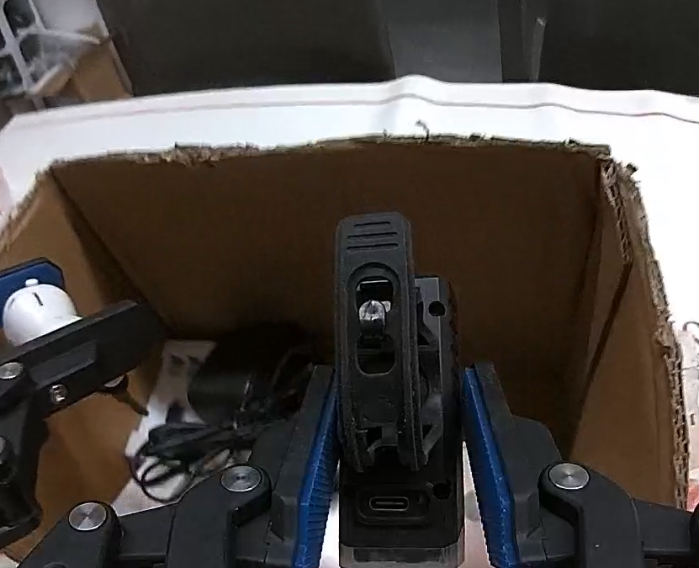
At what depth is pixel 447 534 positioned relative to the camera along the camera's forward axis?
0.10 m

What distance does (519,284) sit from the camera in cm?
19.6

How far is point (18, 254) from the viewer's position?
187mm

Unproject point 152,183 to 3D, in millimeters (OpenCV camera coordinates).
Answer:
(-79, -39, 195)

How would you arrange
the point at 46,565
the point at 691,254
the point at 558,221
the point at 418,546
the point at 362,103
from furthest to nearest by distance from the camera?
the point at 362,103
the point at 691,254
the point at 558,221
the point at 418,546
the point at 46,565

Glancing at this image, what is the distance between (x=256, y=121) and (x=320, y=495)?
1.433 feet

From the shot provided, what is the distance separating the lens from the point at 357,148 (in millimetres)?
161

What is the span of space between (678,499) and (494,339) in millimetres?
151

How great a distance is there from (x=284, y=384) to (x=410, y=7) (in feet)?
7.88

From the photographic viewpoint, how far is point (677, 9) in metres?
0.44

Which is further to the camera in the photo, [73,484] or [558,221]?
[73,484]

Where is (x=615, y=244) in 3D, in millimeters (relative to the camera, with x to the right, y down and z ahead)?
(74, -10, 132)

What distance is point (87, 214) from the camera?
8.73 inches

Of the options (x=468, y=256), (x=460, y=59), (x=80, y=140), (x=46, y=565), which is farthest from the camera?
(x=460, y=59)

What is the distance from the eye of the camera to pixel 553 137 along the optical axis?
0.37 meters

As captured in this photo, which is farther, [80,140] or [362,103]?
[80,140]

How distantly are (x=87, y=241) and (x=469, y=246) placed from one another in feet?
0.58

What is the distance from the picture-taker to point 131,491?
0.819 ft

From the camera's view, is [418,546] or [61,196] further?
[61,196]

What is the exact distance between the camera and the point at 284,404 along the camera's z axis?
0.21 meters

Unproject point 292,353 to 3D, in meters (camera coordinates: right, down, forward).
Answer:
(-0.027, 0.033, 0.245)

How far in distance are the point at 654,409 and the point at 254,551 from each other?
0.276 ft

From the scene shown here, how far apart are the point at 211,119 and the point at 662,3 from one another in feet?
1.70
